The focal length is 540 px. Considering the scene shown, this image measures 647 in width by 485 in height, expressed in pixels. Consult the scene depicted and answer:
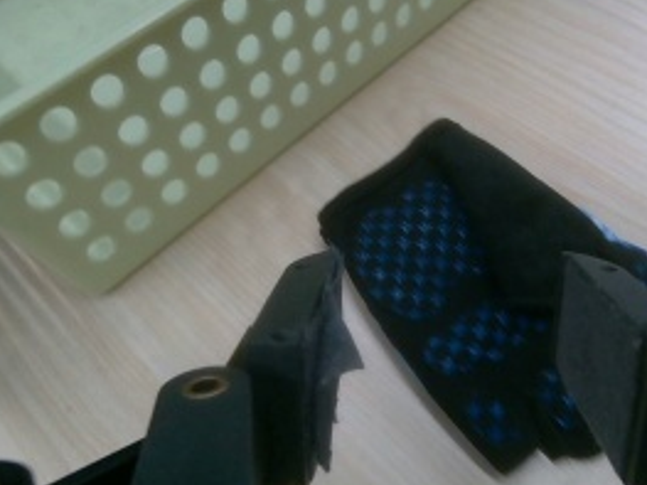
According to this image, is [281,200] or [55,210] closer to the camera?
[55,210]

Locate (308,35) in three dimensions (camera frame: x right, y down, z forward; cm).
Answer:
(-0.4, -7.3, 19.3)

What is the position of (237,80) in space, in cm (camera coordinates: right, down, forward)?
(-2.7, -5.3, 18.2)

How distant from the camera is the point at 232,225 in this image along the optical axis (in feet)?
0.693

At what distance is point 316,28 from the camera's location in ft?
0.634

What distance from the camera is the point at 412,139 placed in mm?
219

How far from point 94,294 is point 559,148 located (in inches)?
7.17

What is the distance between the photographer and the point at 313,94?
0.213m

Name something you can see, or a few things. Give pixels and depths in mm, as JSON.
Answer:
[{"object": "basket", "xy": [175, 97], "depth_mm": 169}]

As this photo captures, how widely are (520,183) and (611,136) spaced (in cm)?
5.0

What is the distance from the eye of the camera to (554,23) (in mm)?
240

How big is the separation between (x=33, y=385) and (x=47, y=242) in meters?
0.054

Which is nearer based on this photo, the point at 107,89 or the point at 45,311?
the point at 107,89

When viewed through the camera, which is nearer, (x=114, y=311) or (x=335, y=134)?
(x=114, y=311)

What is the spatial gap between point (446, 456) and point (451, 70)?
0.537ft

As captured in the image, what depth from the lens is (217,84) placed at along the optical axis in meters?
0.178

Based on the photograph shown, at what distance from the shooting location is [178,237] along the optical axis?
0.212 metres

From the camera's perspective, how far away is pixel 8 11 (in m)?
0.302
